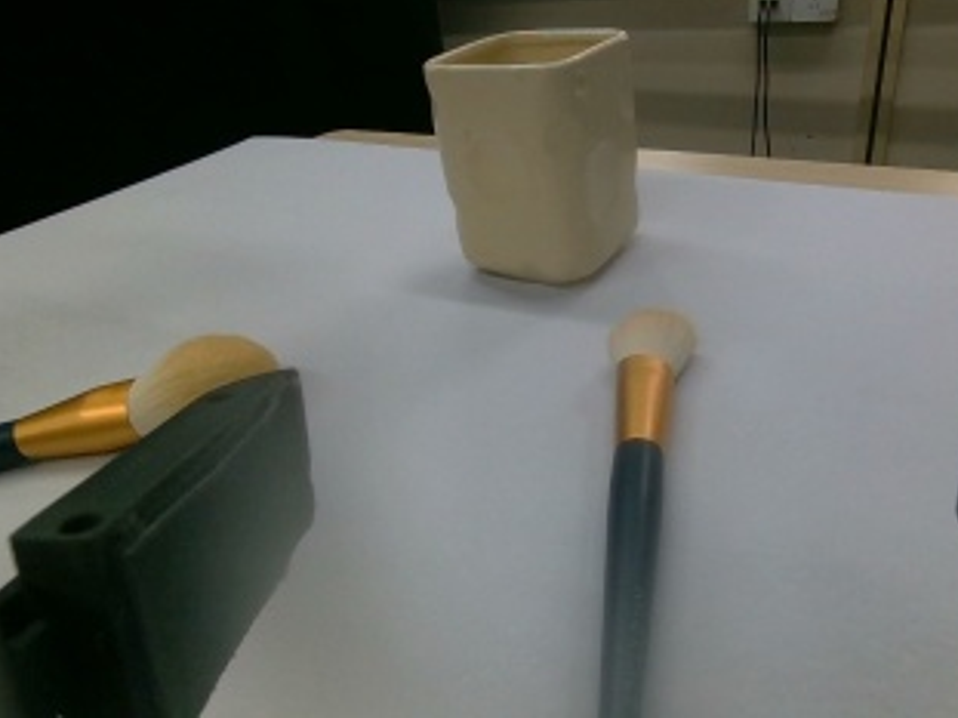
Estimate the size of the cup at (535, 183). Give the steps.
True size ~ 13.6 cm
Edge pixels: (526, 31), (542, 280)
Apparent size = sqrt((542 - 526)**2 + (280 - 31)**2) = 250 px
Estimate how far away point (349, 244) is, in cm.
41.9
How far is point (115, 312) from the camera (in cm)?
37.5
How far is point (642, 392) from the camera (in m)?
0.242
